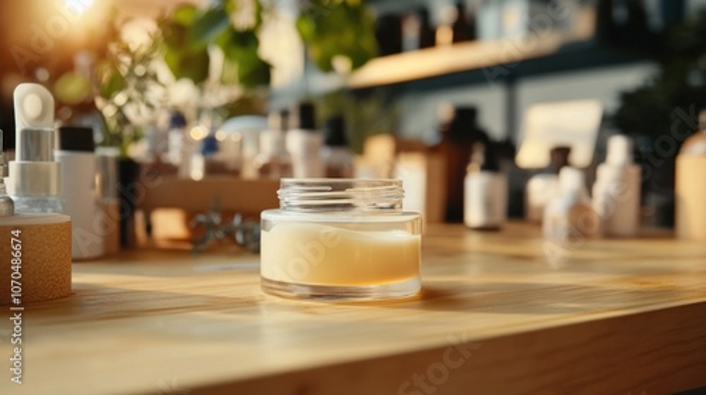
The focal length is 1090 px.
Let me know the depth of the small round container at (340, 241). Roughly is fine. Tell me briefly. That's 49 cm.
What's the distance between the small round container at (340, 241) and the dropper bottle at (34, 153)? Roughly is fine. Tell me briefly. 15 cm
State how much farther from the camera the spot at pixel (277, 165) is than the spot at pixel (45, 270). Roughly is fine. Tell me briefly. Around 28 cm, I think.
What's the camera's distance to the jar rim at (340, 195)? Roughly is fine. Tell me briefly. 50 cm.
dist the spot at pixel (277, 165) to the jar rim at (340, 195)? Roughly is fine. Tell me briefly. Just about 26 cm.
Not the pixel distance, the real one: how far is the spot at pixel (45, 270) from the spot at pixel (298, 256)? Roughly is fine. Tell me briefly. Straight line: 11 cm.
